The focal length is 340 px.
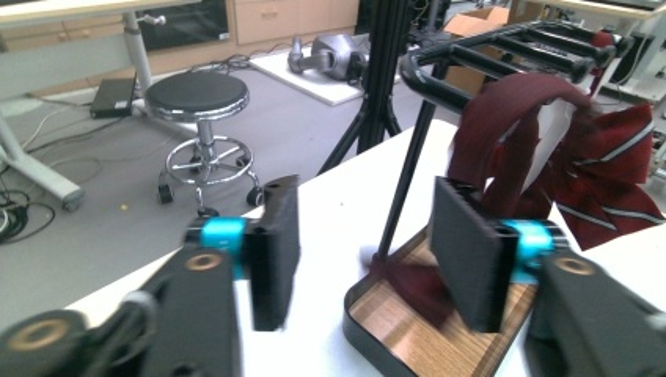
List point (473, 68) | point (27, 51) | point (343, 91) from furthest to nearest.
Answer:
point (343, 91) → point (27, 51) → point (473, 68)

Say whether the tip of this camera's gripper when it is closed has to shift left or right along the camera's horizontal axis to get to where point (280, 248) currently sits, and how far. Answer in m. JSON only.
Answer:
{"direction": "left", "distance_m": 0.022}

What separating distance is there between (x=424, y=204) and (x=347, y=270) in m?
0.134

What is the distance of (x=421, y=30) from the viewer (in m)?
3.125

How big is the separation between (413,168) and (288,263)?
0.441ft

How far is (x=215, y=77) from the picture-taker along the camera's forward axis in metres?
1.162

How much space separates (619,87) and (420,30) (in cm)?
161.8

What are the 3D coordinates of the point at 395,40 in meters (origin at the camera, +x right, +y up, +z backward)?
(0.181, 0.434, -0.995)

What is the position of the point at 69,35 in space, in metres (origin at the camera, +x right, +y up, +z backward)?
(-1.236, 0.719, -1.588)

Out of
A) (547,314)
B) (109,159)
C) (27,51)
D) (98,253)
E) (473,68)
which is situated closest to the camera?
(547,314)

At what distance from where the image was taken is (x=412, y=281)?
0.262 metres

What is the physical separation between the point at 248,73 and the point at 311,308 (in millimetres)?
2368

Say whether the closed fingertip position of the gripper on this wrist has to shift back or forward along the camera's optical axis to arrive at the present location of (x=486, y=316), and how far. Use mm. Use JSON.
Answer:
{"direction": "back", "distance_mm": 35}

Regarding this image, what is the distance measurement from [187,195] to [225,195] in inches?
5.78

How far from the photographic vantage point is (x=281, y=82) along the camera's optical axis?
2.279 m

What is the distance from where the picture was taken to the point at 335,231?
1.061 ft

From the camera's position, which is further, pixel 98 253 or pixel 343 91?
pixel 343 91

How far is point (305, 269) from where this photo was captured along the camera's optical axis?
287mm

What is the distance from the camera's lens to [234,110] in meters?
1.063

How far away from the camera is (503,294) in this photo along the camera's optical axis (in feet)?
0.248

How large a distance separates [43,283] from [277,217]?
4.158ft

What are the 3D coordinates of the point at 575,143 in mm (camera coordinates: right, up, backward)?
(192, 35, -268)

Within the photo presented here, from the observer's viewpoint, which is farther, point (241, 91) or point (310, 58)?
point (310, 58)

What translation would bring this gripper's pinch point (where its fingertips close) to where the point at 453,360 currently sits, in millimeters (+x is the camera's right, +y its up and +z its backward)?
(69, -106, -110)

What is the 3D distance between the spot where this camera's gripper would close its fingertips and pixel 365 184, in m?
0.300

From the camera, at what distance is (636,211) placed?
0.862 ft
